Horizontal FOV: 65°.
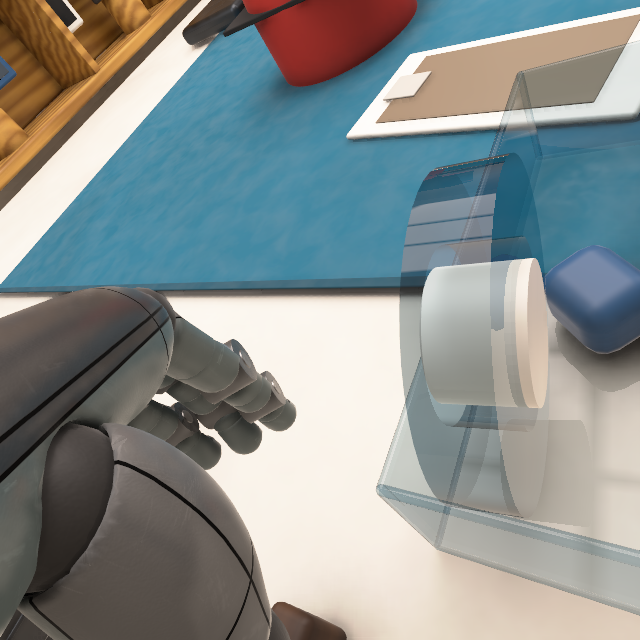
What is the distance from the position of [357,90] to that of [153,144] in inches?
21.10

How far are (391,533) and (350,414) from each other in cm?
10.0

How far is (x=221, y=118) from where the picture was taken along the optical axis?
3.188 feet

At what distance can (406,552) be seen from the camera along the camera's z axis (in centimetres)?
31.5

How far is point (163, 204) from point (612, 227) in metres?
0.684

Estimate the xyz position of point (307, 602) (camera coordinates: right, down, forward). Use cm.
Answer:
(-0.8, 18.4, 32.6)

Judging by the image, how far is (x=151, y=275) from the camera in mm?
705

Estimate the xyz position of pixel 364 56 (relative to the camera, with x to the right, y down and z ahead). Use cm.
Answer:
(7.1, -41.9, 79.8)

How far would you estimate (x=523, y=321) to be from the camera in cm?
22.4

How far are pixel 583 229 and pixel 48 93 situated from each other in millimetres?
1937

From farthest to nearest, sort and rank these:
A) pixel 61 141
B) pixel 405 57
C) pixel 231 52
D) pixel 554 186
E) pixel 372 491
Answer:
1. pixel 61 141
2. pixel 231 52
3. pixel 405 57
4. pixel 554 186
5. pixel 372 491

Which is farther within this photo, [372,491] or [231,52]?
[231,52]

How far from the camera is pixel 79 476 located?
0.078 meters

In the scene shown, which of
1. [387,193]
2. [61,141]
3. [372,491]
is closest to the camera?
[372,491]

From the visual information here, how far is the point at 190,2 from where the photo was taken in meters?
2.366

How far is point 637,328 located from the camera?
30.4 centimetres

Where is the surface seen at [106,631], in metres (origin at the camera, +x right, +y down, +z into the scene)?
(-0.033, 0.049, 0.079)

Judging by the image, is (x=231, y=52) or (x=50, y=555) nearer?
(x=50, y=555)

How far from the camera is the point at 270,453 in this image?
1.367ft

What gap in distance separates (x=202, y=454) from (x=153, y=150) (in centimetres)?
97.7

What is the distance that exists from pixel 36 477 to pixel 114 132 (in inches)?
58.25

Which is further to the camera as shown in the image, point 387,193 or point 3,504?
point 387,193

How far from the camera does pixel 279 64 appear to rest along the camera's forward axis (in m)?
0.871
